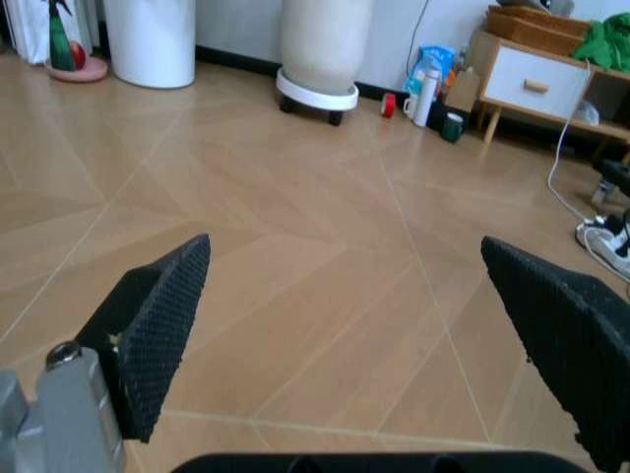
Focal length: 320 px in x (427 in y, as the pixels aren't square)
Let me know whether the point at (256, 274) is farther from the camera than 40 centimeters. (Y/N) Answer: Y
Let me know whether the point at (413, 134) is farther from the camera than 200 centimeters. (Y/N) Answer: N
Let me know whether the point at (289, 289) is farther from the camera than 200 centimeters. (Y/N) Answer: N
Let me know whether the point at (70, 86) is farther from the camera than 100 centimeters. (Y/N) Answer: Y
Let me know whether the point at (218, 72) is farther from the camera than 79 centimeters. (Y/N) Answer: Y
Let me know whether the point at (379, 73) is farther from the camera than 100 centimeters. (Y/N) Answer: Y
